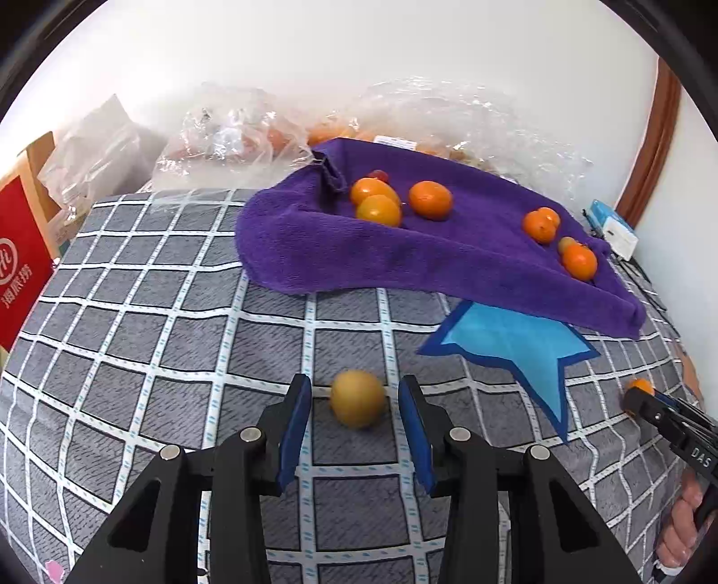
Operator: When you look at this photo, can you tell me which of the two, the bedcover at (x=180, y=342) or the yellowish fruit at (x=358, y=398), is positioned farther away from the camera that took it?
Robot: The bedcover
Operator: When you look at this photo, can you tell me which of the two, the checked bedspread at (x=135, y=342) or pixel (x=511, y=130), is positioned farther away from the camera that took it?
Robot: Pixel (x=511, y=130)
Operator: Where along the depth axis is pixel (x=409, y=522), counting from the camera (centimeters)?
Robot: 8.6 centimeters
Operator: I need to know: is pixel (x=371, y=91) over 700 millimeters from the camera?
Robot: No
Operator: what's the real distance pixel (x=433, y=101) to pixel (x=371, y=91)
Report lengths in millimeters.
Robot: 92 millimeters
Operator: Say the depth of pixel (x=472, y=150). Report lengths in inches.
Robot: 13.4 inches
